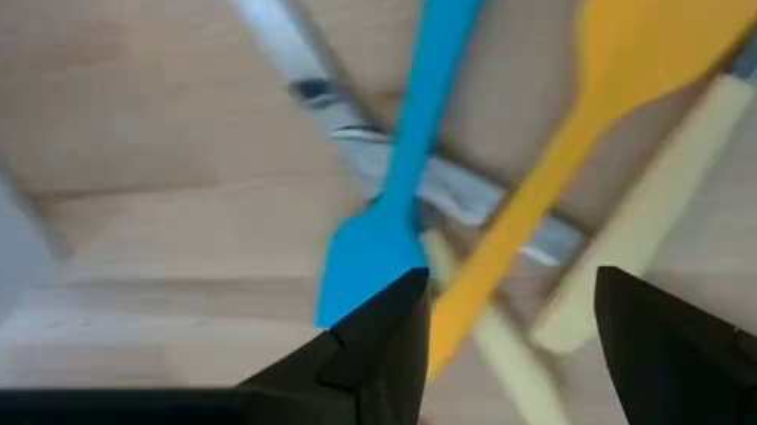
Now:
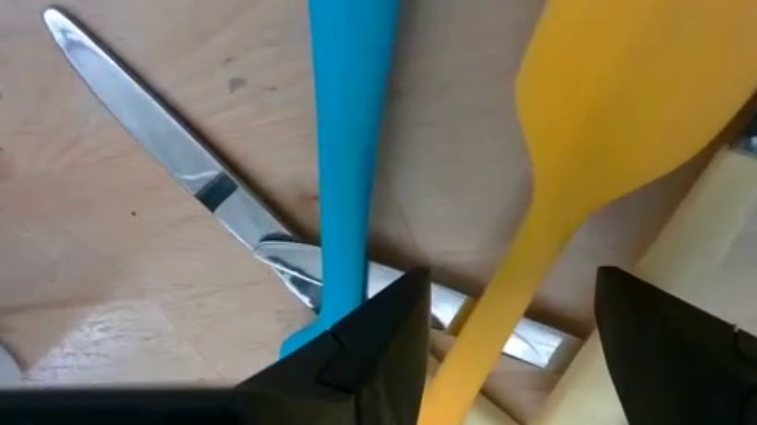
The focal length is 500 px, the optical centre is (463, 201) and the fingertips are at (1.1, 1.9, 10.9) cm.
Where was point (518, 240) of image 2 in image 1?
[552, 147]
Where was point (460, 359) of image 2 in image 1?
[481, 261]
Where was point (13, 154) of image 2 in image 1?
[132, 35]
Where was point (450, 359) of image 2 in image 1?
[474, 259]
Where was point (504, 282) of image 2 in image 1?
[532, 191]
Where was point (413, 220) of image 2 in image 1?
[468, 117]
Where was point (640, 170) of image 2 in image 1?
[660, 82]
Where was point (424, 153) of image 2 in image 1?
[492, 58]
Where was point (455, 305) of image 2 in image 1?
[491, 198]
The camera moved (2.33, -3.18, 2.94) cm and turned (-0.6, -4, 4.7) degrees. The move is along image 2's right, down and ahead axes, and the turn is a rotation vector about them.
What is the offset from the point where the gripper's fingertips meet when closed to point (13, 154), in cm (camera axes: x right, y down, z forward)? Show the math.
Match in image 1: (132, 35)
Lens distortion: small
Corrected for the turn = (132, 35) rotated by (0.6, 4, -4.7) degrees = (167, 62)
Disparity in x = 167 - 13 = 154 px
Pixels from centre = 167 - 463 = -296 px
Depth = (focal length * move right - pixels from centre * move ahead) / disparity = (500 * 2.33 - (-296) * 2.94) / 154 = (1165 - (-870.24)) / 154 = 2035.24 / 154 = 13.2 cm
Right of the camera ≈ -12.1 cm
Down from the camera ≈ -1.2 cm
From the fingertips = (right, down, depth) - fingertips = (-12.1, -1.2, 13.2) - (1.1, 1.9, 10.9) = (-13.2, -3.1, 2.3) cm
Would closing now pinch that exact spot? no
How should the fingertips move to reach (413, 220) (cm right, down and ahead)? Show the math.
Match in image 1: (468, 117)
Lens distortion: small
Corrected for the turn = (468, 117) rotated by (0.6, 4, -4.7) degrees = (496, 110)
Disparity in y = 110 - 220 = -110 px
Pixels from centre = 110 - 201 = -91 px
Depth = (focal length * move down - pixels from centre * move ahead) / disparity = (500 * (-3.18) - (-91) * 2.94) / (-110) = (-1590 - (-267.54)) / (-110) = -1322.46 / (-110) = 12.0 cm
Right of the camera = (x - centre x) * depth / focal length = (413 - 463) * 12.0 / 500 = -1.2 cm
Down from the camera = (y - centre y) * depth / focal length = (220 - 201) * 12.0 / 500 = 0.5 cm
From the fingertips = (right, down, depth) - fingertips = (-1.2, 0.5, 12.0) - (1.1, 1.9, 10.9) = (-2.3, -1.4, 1.1) cm
Would closing now pinch that exact spot? maybe
